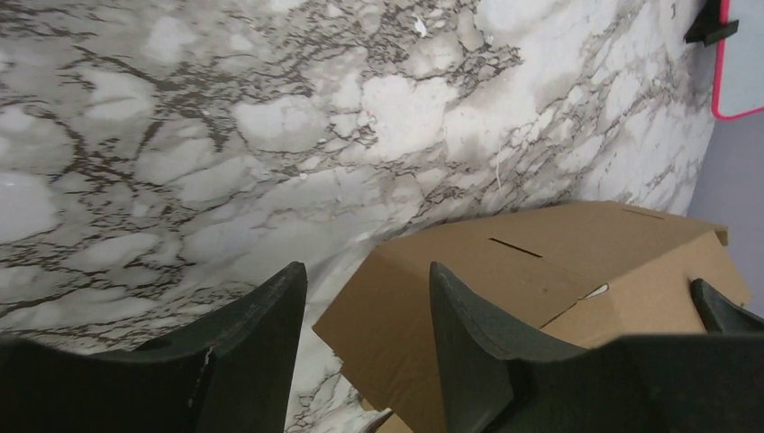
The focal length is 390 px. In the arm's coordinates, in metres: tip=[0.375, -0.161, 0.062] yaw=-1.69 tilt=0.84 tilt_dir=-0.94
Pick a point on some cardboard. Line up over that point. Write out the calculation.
Cardboard: pixel (587, 266)
Spot straight below the gripper: (306, 236)
Gap right in the image ≈ 0.099 m
Gap up in the image ≈ -0.014 m
Image right, in the arm's axes = (cos(yaw), sin(yaw)) = (cos(-1.69), sin(-1.69)) = (-0.119, -0.993)
Image up, in the arm's axes = (-sin(yaw), cos(yaw)) = (0.993, -0.119)
Move = gap right × image right + gap up × image up = 0.099 × (-0.119, -0.993) + (-0.014) × (0.993, -0.119) = (-0.026, -0.097) m
Target = tip + move = (0.375, -0.161) + (-0.026, -0.097) = (0.349, -0.258) m
Distance to move = √((-0.026)² + (-0.097)²) = 0.100 m
Lined up before the move (within 0.02 m)? 0.100 ≥ 0.02, so no
